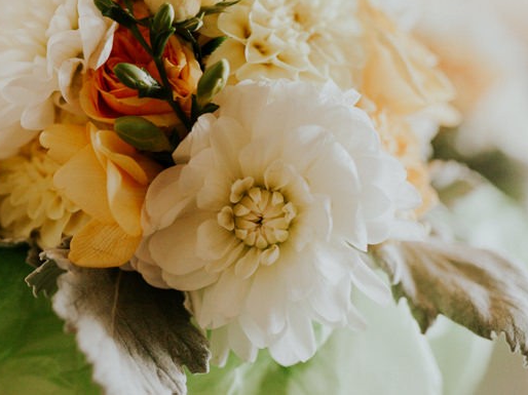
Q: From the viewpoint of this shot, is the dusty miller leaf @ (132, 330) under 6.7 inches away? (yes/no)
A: No
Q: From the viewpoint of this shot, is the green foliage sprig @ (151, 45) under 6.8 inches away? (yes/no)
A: No
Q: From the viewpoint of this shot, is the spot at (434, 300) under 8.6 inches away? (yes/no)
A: No
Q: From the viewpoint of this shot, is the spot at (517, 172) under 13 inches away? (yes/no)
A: No
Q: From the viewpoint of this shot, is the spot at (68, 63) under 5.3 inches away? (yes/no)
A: No
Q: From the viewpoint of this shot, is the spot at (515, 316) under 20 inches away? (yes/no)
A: Yes
